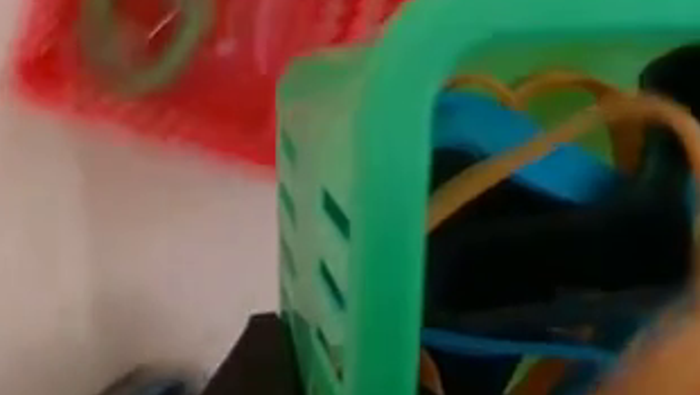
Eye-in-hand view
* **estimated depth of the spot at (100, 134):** 25.8 centimetres
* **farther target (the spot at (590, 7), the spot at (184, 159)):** the spot at (184, 159)
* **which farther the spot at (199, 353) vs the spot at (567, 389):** the spot at (199, 353)
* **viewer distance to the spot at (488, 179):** 9.9 centimetres
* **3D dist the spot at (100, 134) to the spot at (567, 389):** 20.0 centimetres
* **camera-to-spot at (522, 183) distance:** 10.4 centimetres
